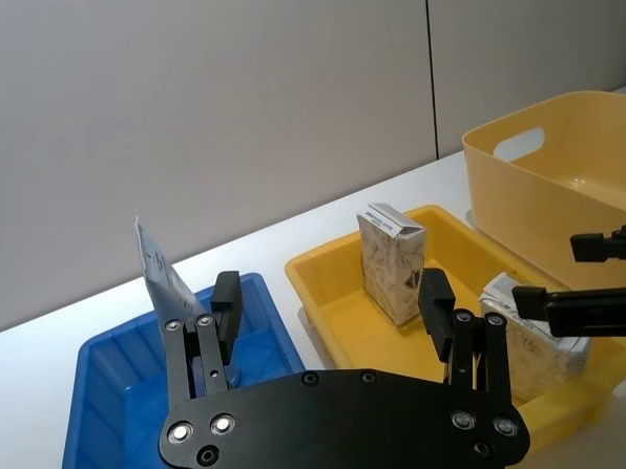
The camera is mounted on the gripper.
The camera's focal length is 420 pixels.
est. distance the surface at (565, 249) to the surface at (388, 386) = 33.6 cm
the surface at (523, 112) depth from viewpoint = 51.8 cm
depth of the surface at (388, 386) = 12.1 cm
farther one between the surface at (570, 200) and the surface at (538, 6) = The surface at (538, 6)
depth reading for the surface at (376, 295) = 43.2 cm
farther-by the surface at (249, 148) vs the surface at (565, 249) = 19.1 cm
real distance the surface at (523, 112) to the surface at (538, 6) = 30.4 cm
